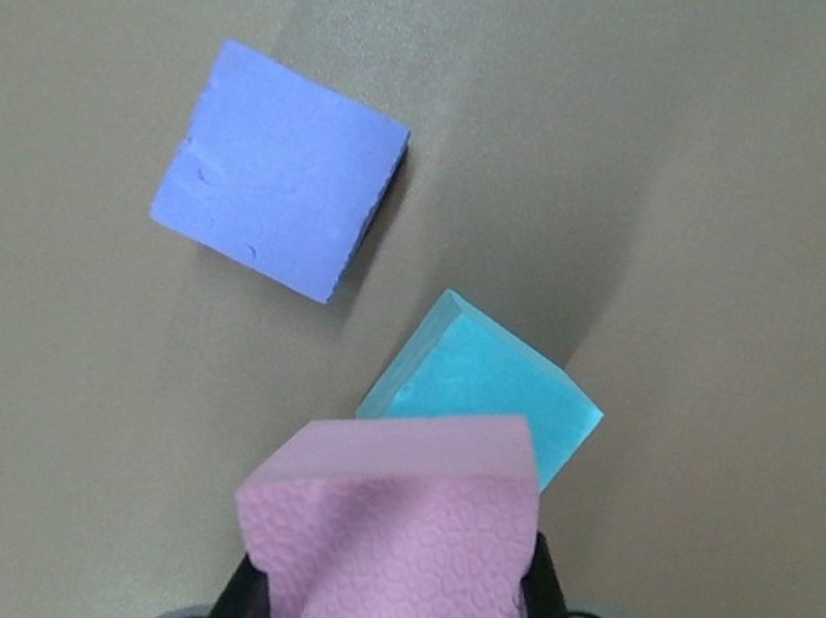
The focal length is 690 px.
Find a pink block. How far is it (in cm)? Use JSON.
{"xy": [392, 527], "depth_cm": 13.6}
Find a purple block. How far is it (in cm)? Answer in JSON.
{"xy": [281, 174], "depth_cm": 20.5}
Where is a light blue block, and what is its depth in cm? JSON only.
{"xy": [463, 367], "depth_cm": 22.0}
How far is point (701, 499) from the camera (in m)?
0.29
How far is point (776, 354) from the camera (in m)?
0.28
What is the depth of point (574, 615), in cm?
11.8
